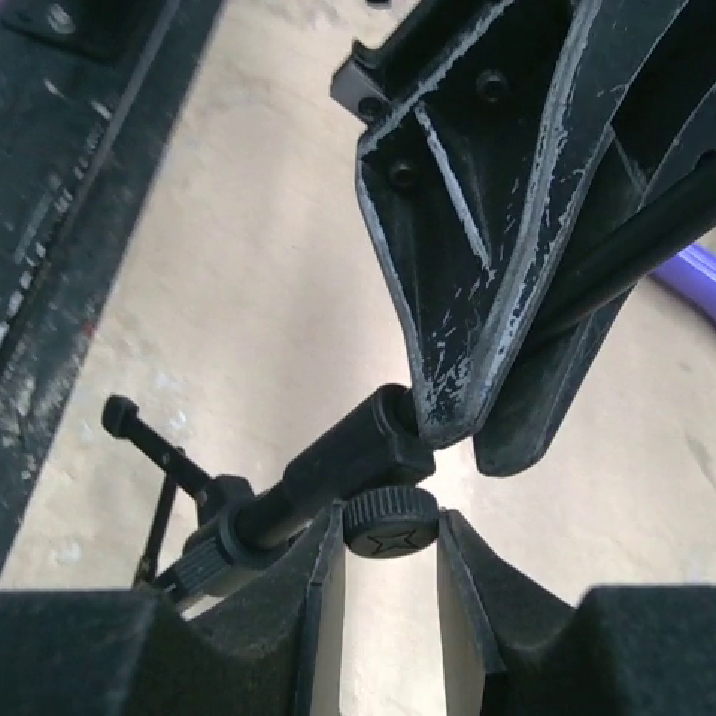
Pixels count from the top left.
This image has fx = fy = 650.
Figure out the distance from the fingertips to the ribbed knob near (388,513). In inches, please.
Around 0.6 inches, I'd say.
